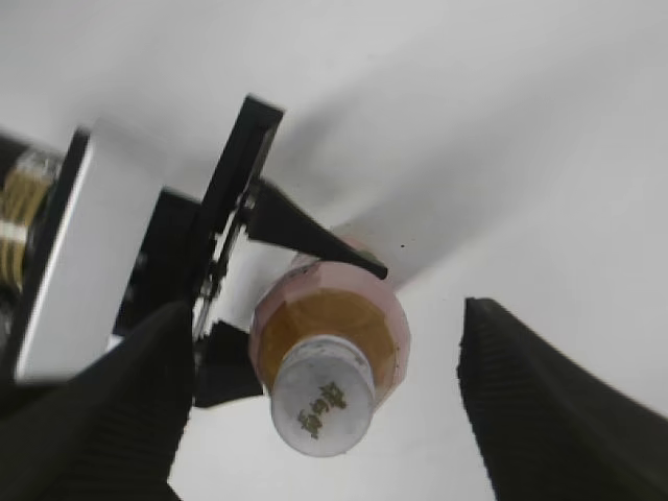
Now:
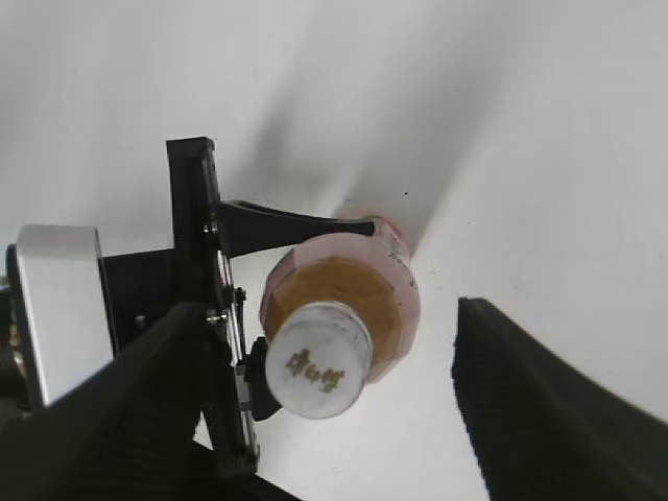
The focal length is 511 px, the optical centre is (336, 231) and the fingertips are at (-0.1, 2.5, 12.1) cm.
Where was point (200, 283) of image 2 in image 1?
[207, 249]
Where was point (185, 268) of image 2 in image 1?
[201, 230]
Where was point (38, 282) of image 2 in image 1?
[97, 179]
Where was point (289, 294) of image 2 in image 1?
[305, 313]
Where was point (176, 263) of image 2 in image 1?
[197, 221]
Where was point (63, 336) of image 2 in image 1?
[90, 246]
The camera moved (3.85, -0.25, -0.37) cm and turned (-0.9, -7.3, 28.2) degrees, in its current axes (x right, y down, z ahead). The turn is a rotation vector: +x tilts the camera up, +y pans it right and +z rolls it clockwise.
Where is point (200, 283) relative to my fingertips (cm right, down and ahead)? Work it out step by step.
Same point in image 1: (207, 249)
Lens distortion: small
With the camera's turn undone = (207, 249) rotated by (0.9, 7.3, -28.2) degrees = (293, 283)
Shift in x = 293 - 200 = 93 px
Pixels from centre = 293 - 336 = -43 px
Depth = (focal length * move right - pixels from centre * move ahead) / shift = (511 * 3.85 - (-43) * (-0.37)) / 93 = (1967.35 - 15.91) / 93 = 1951.44 / 93 = 21.0 cm
Right of the camera = (x - centre x) * depth / focal length = (200 - 336) * 21.0 / 511 = -5.6 cm
Down from the camera = (y - centre y) * depth / focal length = (283 - 231) * 21.0 / 511 = 2.1 cm
Offset = (right, down, depth) - fingertips = (-5.6, 2.1, 21.0) - (-0.1, 2.5, 12.1) = (-5.5, -0.4, 8.9) cm
If I closed now, would that point be between the fingertips? no
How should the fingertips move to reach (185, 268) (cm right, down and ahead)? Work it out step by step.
Same point in image 1: (201, 230)
Lens distortion: small
With the camera's turn undone = (201, 230) rotated by (0.9, 7.3, -28.2) degrees = (279, 269)
Shift in x = 279 - 185 = 94 px
Pixels from centre = 279 - 336 = -57 px
Depth = (focal length * move right - pixels from centre * move ahead) / shift = (511 * 3.85 - (-57) * (-0.37)) / 94 = (1967.35 - 21.09) / 94 = 1946.26 / 94 = 20.7 cm
Right of the camera = (x - centre x) * depth / focal length = (185 - 336) * 20.7 / 511 = -6.1 cm
Down from the camera = (y - centre y) * depth / focal length = (268 - 231) * 20.7 / 511 = 1.5 cm
Offset = (right, down, depth) - fingertips = (-6.1, 1.5, 20.7) - (-0.1, 2.5, 12.1) = (-6.0, -1.0, 8.6) cm
If I closed now, would that point be between the fingertips? no
